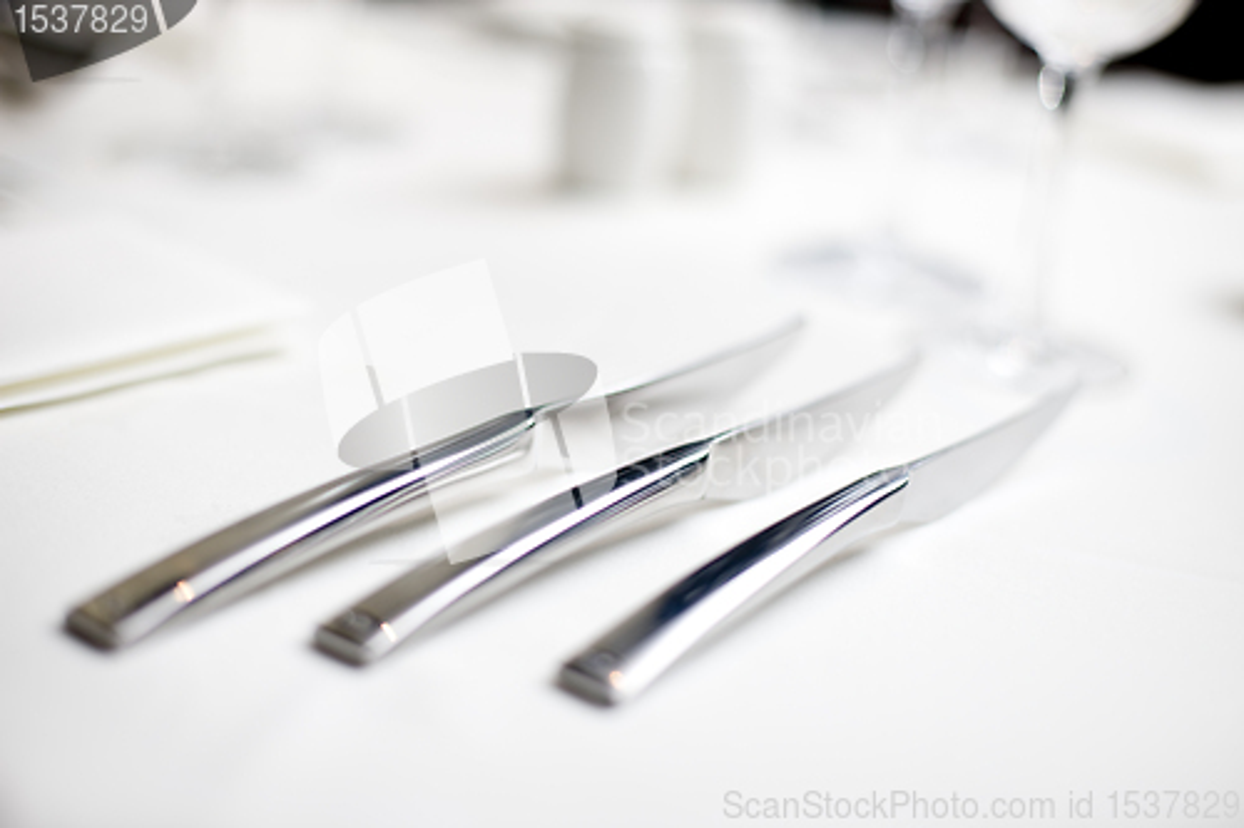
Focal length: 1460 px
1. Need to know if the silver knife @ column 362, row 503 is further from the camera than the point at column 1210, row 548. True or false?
False
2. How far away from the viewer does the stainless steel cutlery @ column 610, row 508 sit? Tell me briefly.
Approximately 0.370 m.
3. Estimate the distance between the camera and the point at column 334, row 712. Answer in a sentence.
It's about 0.322 m away.
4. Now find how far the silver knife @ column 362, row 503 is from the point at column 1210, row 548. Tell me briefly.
Roughly 0.243 m.
